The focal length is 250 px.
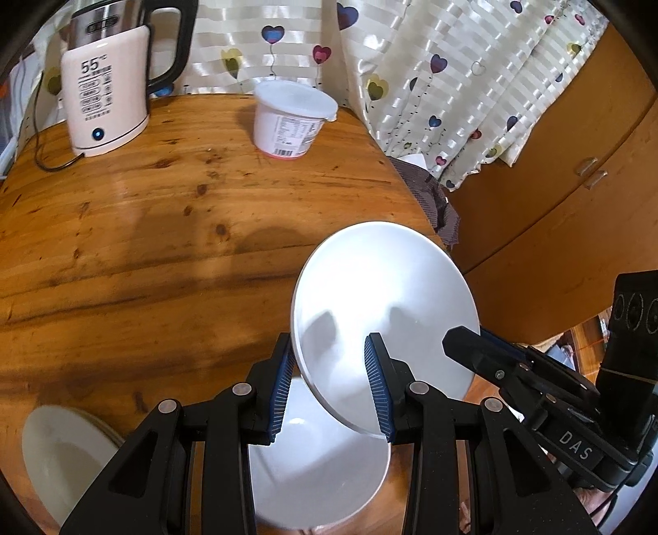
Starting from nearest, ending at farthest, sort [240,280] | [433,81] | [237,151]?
[240,280] → [237,151] → [433,81]

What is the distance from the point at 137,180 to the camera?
0.228 meters

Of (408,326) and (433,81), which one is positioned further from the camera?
(433,81)

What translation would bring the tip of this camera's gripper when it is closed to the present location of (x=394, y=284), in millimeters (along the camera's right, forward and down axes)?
(44, 30, -29)

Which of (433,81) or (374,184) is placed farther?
(433,81)

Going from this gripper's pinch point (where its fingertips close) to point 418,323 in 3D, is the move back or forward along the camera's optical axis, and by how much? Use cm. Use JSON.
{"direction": "forward", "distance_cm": 2.8}

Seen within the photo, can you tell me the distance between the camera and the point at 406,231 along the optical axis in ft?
0.458

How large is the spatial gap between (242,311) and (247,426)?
161 mm

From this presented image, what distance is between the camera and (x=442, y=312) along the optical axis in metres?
0.150

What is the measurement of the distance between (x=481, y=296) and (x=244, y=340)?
1004 mm

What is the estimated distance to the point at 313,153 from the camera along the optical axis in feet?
1.193

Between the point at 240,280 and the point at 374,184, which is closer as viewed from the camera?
the point at 240,280

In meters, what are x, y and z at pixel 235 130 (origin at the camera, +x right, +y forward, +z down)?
(-0.143, 0.330, -0.228)

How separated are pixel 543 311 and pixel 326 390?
3.136 feet

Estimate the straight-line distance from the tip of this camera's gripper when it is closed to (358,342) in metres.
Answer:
0.034

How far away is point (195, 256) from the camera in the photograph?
0.729ft

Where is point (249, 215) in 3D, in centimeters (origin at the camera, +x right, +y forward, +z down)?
(-8.7, 26.6, -6.7)

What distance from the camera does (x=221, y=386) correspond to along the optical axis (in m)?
0.181

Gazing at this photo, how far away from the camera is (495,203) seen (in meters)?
0.774

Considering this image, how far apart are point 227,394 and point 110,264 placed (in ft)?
0.700

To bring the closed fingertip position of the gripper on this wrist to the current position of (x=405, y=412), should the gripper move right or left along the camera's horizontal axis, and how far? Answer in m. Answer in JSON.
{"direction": "right", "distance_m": 0.025}

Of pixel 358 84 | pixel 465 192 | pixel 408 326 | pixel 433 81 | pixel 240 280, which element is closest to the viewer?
pixel 408 326

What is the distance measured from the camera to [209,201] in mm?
255

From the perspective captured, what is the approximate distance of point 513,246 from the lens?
749mm

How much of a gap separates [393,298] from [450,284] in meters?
0.039

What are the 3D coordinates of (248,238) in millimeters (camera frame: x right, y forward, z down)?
(-82, 253, -39)

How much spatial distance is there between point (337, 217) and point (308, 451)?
0.262m
